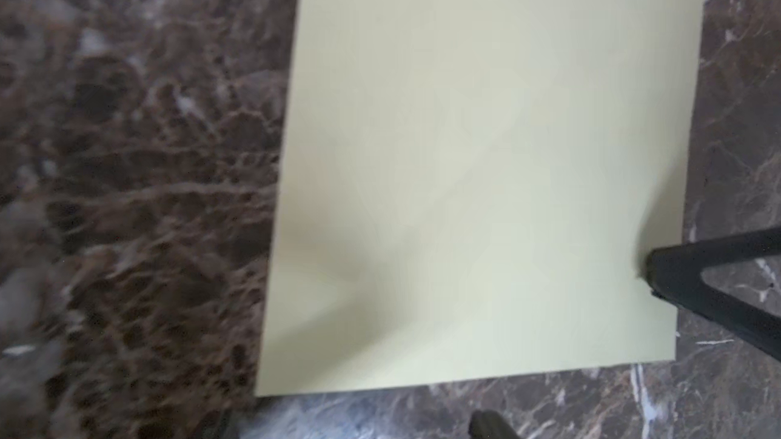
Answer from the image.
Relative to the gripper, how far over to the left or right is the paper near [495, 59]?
4.9 cm right

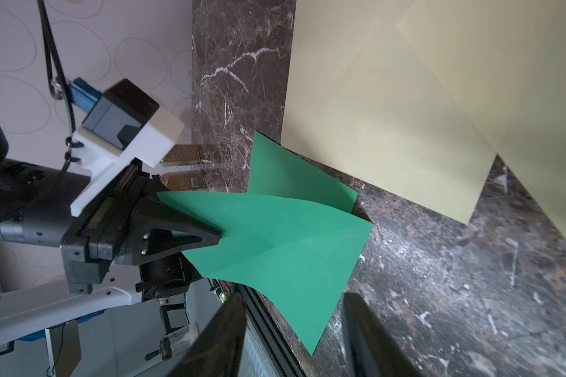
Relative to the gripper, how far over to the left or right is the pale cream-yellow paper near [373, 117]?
6.3 cm right

